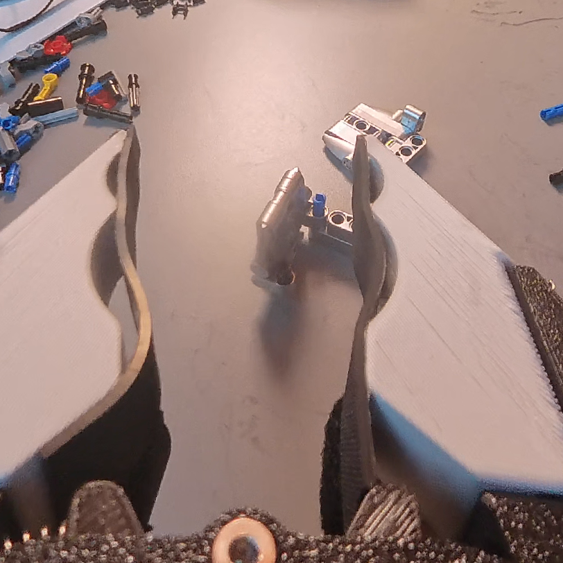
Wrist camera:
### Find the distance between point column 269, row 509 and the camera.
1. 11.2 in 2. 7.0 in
2

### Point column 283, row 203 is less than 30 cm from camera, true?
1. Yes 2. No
1

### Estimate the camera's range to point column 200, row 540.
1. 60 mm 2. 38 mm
1

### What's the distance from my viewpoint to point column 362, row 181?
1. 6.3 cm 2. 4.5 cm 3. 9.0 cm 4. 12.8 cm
4

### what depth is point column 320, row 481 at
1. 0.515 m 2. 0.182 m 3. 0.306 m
2

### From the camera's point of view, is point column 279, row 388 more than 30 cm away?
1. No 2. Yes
1

